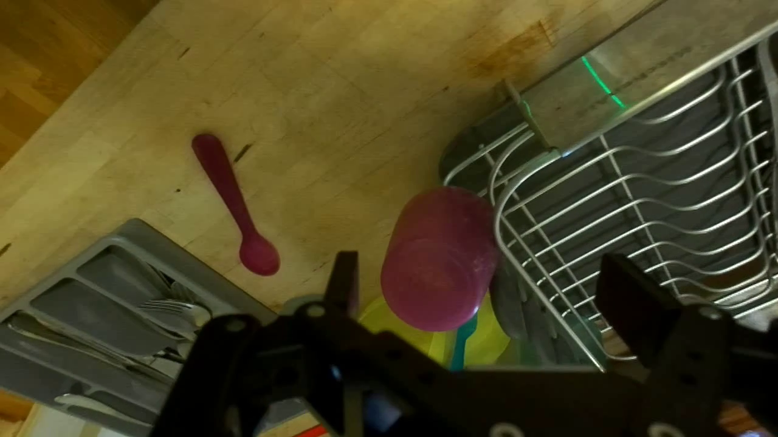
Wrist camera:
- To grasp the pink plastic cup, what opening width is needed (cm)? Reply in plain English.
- About 6.3 cm, judging by the image.
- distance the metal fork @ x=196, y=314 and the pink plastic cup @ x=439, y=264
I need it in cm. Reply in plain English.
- It's about 27.9 cm.
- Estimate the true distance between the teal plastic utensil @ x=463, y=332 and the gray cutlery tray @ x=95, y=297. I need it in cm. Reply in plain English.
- approx 37.2 cm
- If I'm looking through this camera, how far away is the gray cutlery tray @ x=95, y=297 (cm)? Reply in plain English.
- Depth: 41.6 cm.
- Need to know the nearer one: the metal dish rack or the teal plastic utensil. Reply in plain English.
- The metal dish rack sits closer.
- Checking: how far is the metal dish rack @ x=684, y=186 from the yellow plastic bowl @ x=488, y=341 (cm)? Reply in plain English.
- They're about 27.8 cm apart.
